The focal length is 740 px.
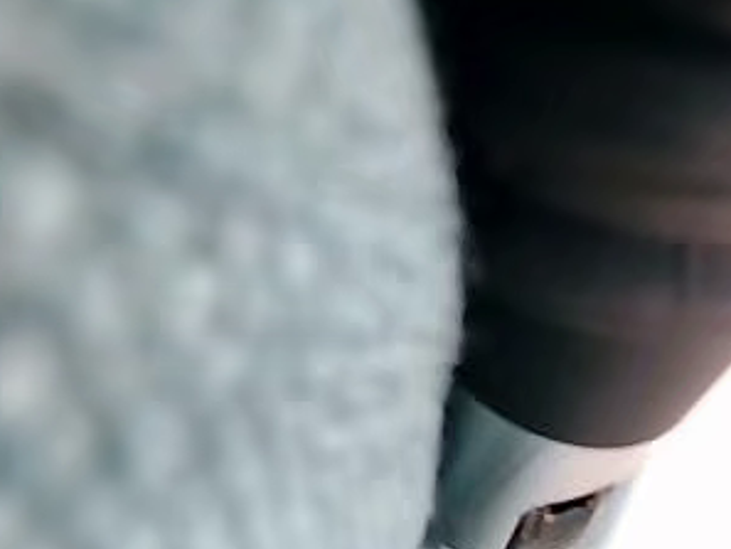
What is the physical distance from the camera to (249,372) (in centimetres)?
8.1

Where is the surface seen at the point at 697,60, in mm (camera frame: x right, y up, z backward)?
(32, 20, -77)

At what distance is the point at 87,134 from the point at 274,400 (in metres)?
0.031

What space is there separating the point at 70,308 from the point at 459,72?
0.043 m

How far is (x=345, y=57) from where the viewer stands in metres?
0.067

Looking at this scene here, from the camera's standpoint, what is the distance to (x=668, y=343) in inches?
3.03

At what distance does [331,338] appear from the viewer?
0.219 feet

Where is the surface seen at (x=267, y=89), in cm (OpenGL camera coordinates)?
(-1.0, 1.9, -8.1)

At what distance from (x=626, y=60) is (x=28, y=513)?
0.229ft

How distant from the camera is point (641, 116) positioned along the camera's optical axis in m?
0.072

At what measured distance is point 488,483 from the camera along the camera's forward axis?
0.273 feet

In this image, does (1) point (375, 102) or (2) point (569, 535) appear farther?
(2) point (569, 535)

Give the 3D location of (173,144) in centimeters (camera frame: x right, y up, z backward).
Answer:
(-1.9, 1.3, -7.6)

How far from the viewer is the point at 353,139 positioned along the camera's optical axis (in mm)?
65

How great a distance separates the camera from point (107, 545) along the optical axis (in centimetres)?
6.9

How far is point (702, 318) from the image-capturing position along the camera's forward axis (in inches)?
2.99

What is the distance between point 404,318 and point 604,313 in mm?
23

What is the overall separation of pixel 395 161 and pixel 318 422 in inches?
0.93
